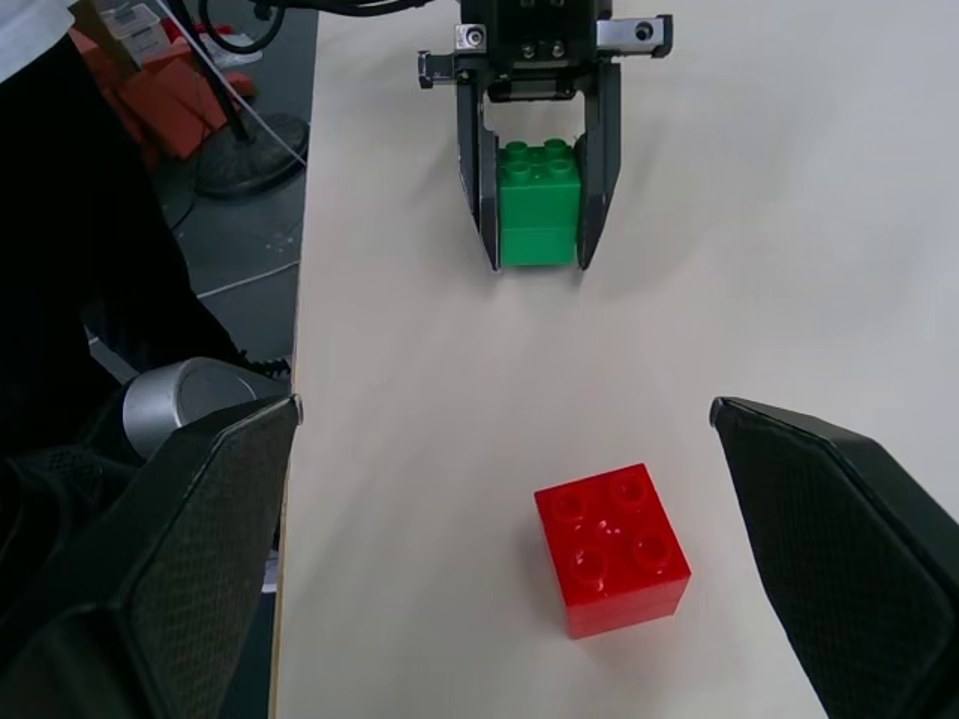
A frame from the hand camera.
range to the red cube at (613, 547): 14 cm
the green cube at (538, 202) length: 5 cm
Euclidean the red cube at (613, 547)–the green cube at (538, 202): 13 cm
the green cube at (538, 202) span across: 3 cm
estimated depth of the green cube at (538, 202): 22 cm
